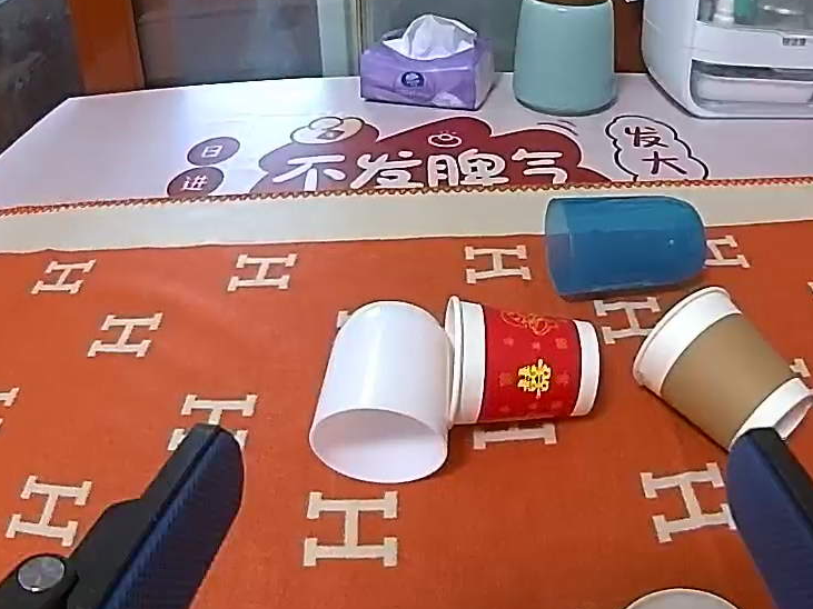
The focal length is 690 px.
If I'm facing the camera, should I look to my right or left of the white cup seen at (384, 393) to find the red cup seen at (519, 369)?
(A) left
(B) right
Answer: (A) left
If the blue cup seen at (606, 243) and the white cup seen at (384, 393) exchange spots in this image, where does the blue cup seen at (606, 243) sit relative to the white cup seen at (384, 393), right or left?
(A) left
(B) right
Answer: (A) left
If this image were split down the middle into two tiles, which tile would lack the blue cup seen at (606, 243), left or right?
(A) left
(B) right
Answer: (A) left
